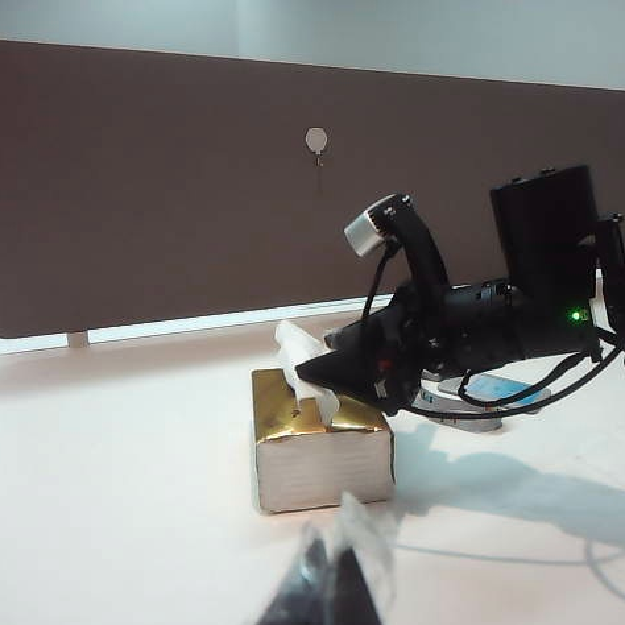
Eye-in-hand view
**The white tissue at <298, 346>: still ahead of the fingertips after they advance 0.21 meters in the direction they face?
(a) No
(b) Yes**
b

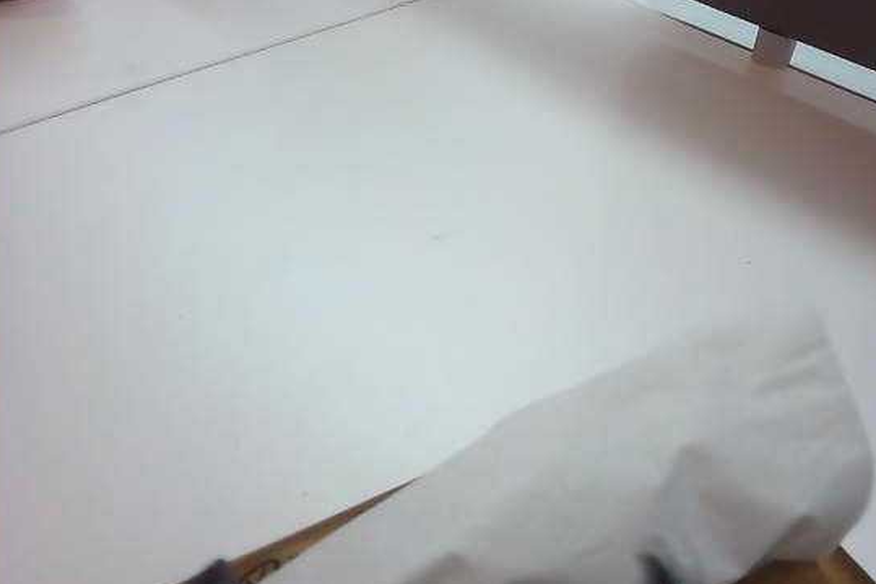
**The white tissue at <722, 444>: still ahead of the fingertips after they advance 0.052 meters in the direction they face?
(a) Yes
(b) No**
b

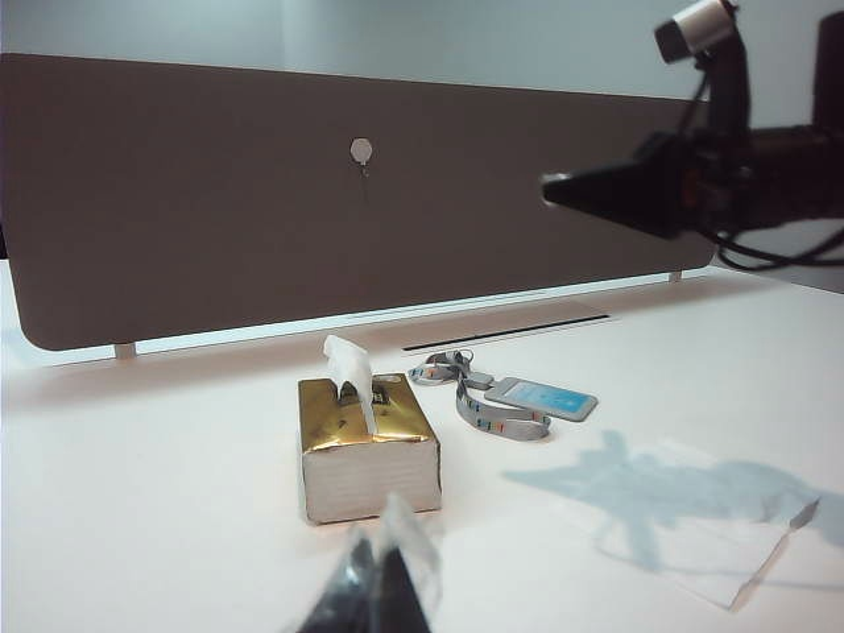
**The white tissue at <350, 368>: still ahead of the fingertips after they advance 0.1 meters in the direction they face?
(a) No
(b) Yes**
b

